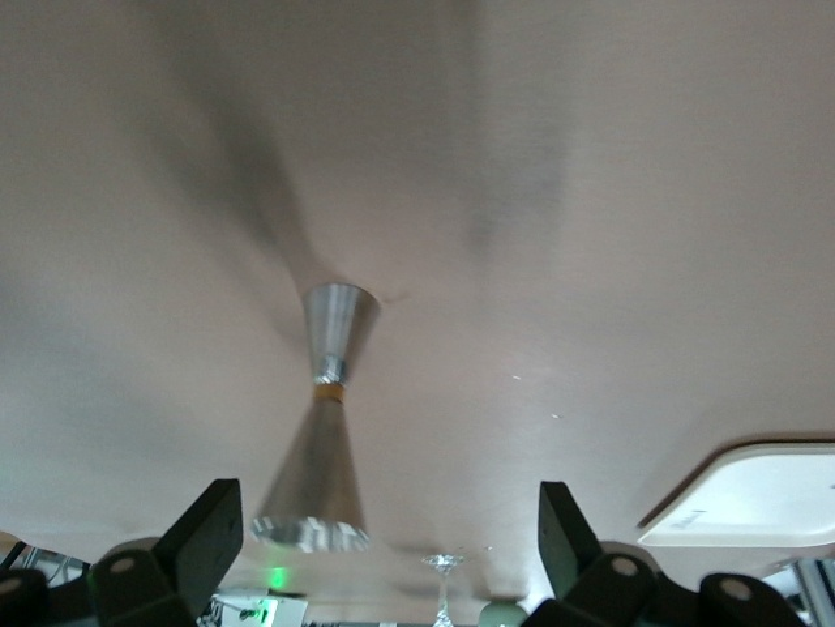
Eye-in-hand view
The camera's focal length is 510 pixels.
Operator: what correction lines the end effector up with the jigger at pixel (320, 418)? horizontal and vertical
Report lengths in millimeters.
Robot: 34 to the left, 14 up
